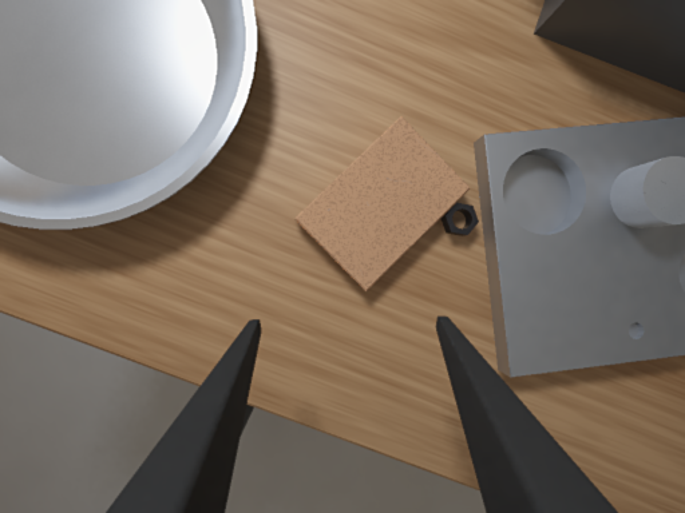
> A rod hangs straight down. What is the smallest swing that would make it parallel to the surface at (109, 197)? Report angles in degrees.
54
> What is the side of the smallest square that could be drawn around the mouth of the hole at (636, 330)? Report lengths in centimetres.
0.9
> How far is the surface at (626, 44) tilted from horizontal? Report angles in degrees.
90
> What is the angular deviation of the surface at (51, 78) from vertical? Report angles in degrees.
90
